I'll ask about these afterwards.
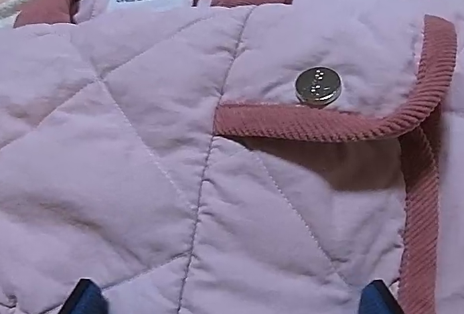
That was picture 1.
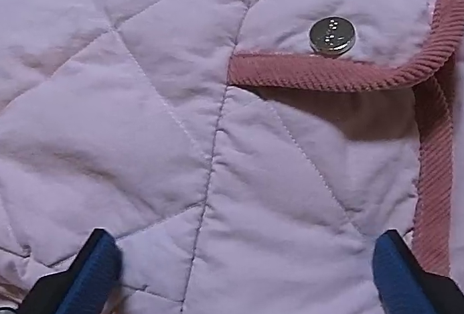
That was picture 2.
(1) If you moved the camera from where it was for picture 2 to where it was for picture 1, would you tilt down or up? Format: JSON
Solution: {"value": "up"}
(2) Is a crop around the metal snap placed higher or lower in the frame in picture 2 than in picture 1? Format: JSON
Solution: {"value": "higher"}
